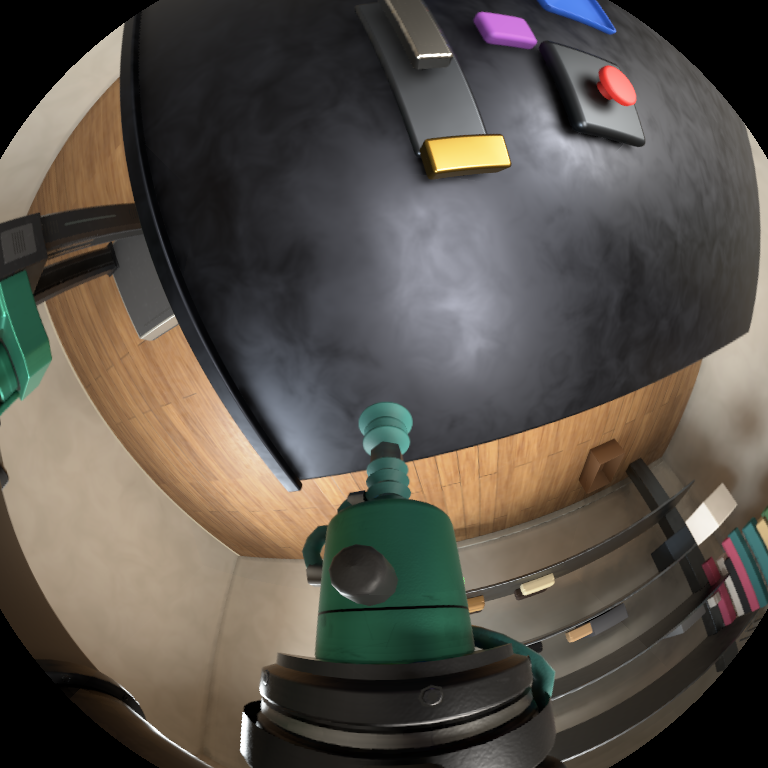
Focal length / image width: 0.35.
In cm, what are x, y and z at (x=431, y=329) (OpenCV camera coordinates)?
(5.4, -6.2, 29.6)

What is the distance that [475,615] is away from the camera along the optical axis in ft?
5.407

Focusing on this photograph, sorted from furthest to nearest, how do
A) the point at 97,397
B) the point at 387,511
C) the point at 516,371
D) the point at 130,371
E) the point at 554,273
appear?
the point at 97,397 → the point at 130,371 → the point at 516,371 → the point at 554,273 → the point at 387,511

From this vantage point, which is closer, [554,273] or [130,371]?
[554,273]

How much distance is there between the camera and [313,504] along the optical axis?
1.898 metres

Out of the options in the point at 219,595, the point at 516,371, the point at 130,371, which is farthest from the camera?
the point at 219,595

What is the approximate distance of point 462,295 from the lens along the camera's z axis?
0.275 meters

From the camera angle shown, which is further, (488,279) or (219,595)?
(219,595)

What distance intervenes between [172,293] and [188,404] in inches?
60.07

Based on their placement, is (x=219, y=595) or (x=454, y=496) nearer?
(x=454, y=496)

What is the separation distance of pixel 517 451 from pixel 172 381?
2.288 m

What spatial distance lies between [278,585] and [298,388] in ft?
10.542

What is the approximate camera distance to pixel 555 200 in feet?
0.686

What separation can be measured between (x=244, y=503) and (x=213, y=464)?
506 mm

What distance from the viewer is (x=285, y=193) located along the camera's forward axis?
21.1 cm

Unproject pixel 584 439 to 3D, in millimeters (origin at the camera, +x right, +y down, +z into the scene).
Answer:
(1545, 428, 1635)

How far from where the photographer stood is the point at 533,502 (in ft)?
6.699

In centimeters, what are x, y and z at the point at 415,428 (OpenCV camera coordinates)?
(4.4, 6.3, 37.2)

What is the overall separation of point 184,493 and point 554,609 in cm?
357.7

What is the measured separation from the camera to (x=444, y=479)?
1753 mm

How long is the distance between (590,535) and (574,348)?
2.833 metres

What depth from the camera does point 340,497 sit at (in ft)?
6.040

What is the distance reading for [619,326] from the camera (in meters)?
0.288
